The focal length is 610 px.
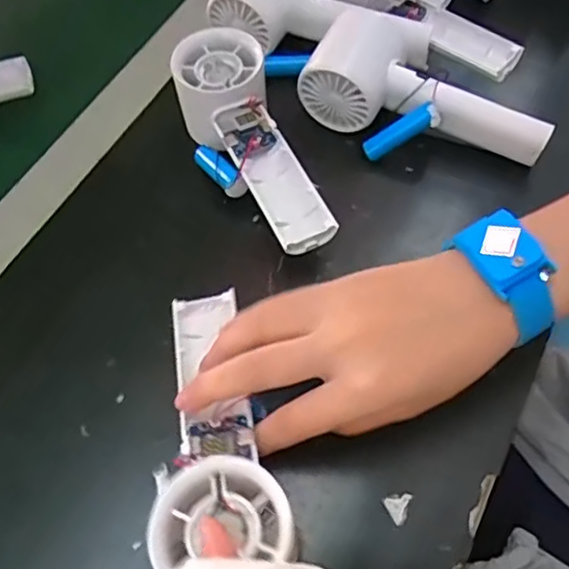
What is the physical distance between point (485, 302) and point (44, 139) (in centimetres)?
37.7

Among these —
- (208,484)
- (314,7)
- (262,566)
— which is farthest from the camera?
(314,7)

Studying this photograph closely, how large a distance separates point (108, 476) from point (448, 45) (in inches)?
13.42

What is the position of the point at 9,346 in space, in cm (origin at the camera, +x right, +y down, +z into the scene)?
(-15.6, 3.5, 34.5)

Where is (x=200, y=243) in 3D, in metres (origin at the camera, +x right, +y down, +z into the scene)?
(-0.052, -0.026, 0.377)

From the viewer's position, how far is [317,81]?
0.383m

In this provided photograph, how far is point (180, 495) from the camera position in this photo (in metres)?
0.254

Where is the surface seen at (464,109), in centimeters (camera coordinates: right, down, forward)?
(11.3, -11.0, 38.1)

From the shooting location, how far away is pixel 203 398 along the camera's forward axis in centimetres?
27.8

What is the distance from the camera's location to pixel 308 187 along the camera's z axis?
1.165 ft

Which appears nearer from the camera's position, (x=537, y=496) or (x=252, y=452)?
(x=252, y=452)

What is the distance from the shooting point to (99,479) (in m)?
0.308

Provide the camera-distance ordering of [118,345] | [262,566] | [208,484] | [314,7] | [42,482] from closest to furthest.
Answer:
[262,566] < [208,484] < [42,482] < [118,345] < [314,7]

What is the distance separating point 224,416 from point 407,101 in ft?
0.764

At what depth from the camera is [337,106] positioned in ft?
1.293

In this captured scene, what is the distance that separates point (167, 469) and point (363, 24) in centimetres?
30.5

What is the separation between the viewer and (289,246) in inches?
13.28

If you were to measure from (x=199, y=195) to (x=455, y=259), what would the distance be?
0.582 ft

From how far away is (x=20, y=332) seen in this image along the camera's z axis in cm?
35.0

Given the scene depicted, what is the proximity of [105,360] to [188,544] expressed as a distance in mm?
130

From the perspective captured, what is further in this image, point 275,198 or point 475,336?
point 275,198

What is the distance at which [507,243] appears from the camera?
0.873 feet

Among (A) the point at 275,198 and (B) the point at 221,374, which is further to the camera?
(A) the point at 275,198
